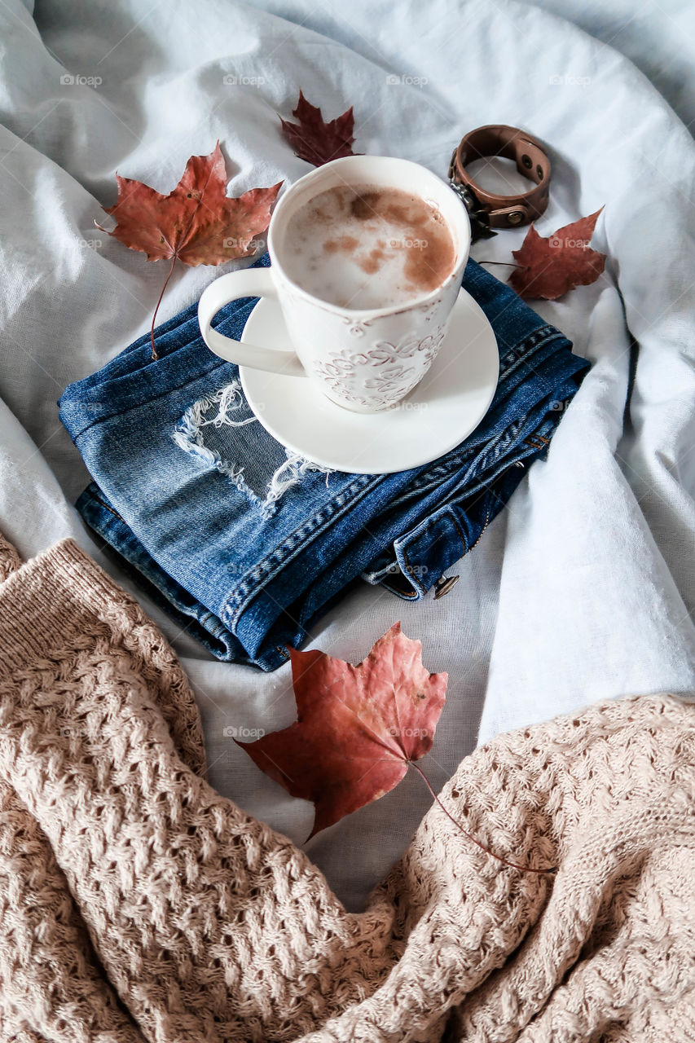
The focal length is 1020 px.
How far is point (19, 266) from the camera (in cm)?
57.6
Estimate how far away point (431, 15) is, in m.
0.65
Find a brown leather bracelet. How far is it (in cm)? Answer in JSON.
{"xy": [490, 201], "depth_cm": 63.1}
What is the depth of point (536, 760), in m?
0.48
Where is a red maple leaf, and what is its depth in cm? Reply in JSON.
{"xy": [191, 219], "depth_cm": 61.0}
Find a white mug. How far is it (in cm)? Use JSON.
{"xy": [336, 331], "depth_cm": 46.8}
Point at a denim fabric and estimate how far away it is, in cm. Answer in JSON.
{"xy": [284, 506], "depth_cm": 54.5}
